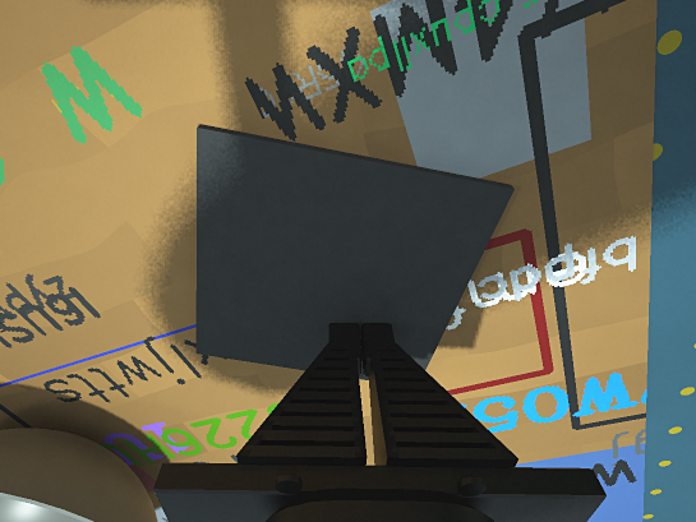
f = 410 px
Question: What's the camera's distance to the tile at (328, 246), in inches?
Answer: 4.3 inches

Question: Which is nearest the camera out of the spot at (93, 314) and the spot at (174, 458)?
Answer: the spot at (93, 314)

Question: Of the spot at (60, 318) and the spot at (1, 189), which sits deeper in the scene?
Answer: the spot at (60, 318)

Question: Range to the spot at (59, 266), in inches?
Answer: 4.6 inches

